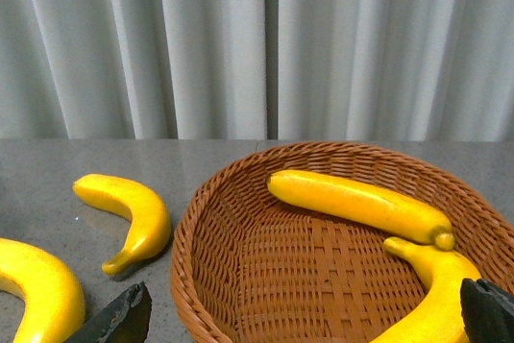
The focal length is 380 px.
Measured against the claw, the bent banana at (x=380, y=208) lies right.
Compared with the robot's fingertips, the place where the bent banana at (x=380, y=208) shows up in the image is higher.
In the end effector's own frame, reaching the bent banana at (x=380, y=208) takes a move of 103 mm to the right, 111 mm down and 236 mm forward.
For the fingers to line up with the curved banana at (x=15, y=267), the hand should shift 208 mm to the left.
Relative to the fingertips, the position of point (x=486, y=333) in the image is lower.
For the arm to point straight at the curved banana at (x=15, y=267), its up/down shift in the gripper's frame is 126 mm down.
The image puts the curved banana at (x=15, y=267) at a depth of 306 mm.
